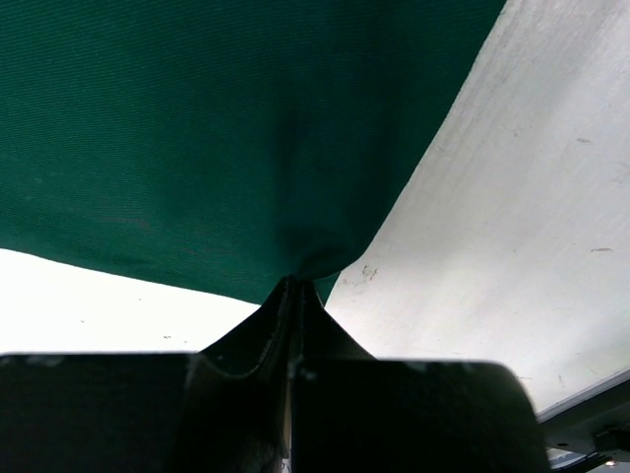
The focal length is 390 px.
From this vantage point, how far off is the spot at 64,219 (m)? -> 0.152
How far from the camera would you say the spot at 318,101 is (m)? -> 0.104
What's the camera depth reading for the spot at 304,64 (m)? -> 0.097
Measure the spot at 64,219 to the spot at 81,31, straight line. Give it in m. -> 0.081
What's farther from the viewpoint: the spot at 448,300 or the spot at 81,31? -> spot at 448,300
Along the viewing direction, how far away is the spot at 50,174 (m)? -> 0.136
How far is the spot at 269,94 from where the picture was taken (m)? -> 0.104
